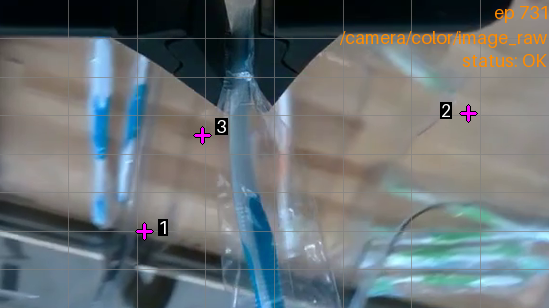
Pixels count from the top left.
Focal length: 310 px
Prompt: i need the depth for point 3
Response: 287 millimeters.

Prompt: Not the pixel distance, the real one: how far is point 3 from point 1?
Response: 122 millimeters.

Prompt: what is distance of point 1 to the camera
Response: 316 millimeters.

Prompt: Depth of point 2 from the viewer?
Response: 289 millimeters.

